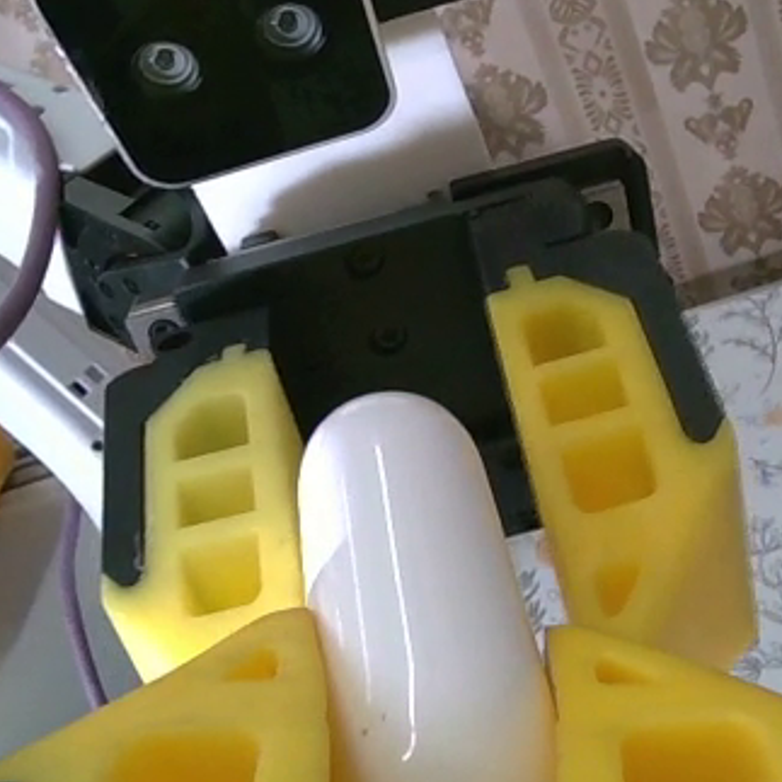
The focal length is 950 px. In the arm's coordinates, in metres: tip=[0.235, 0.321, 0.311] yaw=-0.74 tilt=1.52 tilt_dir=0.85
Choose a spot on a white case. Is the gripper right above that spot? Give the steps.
White case: at (403, 606)
Going straight down, the gripper lands at: (442, 674)
Offset right in the image ≈ 0.003 m
Offset up in the image ≈ -0.006 m (as if seen from straight overhead; perspective puts the point's pixel above the landing spot)
Image right, in the arm's axes = (cos(yaw), sin(yaw)) = (cos(-0.74), sin(-0.74)) = (0.738, -0.674)
Image up, in the arm's axes = (-sin(yaw), cos(yaw)) = (0.674, 0.738)
Move = offset right × image right + offset up × image up = 0.003 × (0.738, -0.674) + (-0.006) × (0.674, 0.738) = (-0.002, -0.006) m
Target = tip + move = (0.235, 0.321) + (-0.002, -0.006) = (0.233, 0.315) m
Distance to move = √((-0.002)² + (-0.006)²) = 0.006 m
Lined up (within 0.02 m)? 0.006 < 0.02, so yes
